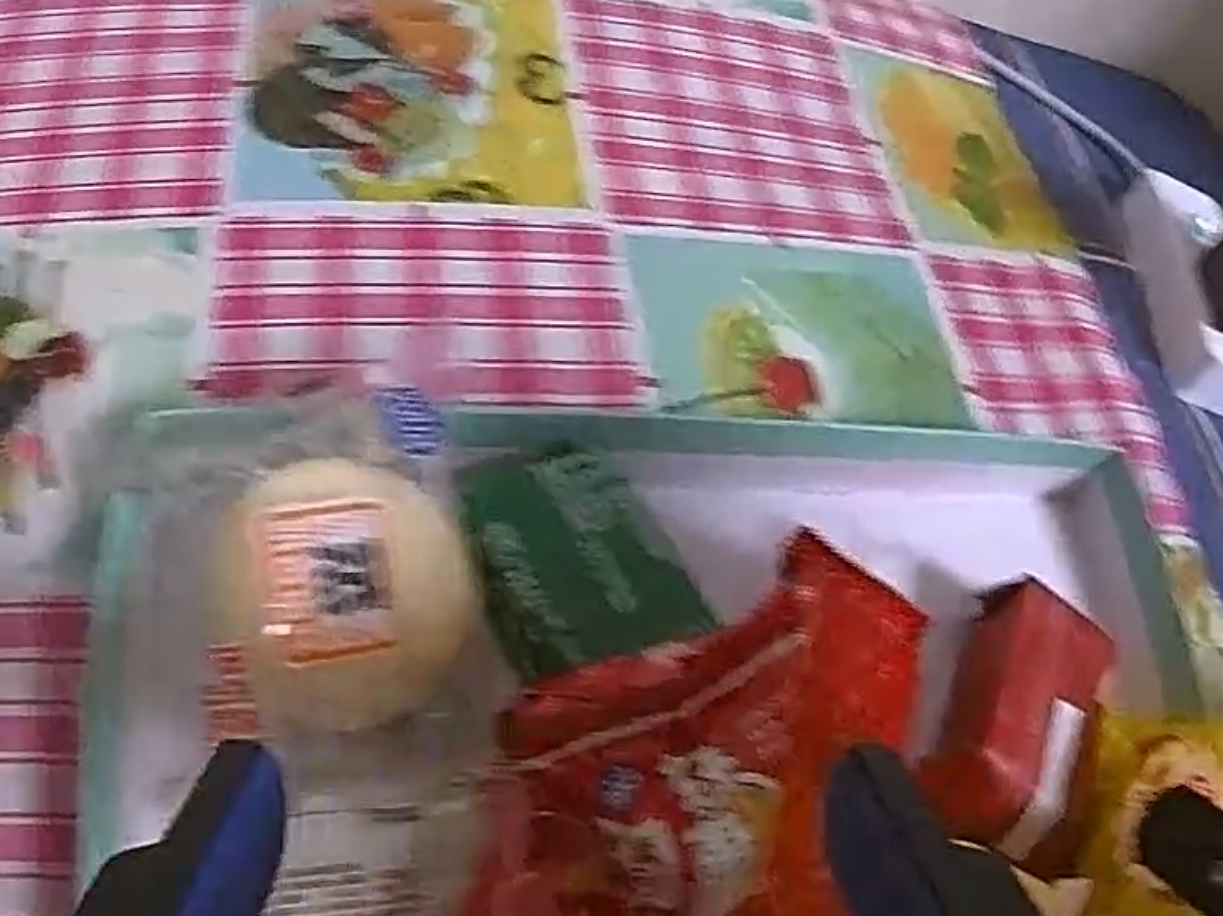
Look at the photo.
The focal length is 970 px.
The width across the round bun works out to 2.1 in.
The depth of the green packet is 8.7 in.
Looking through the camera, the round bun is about 7.4 in away.
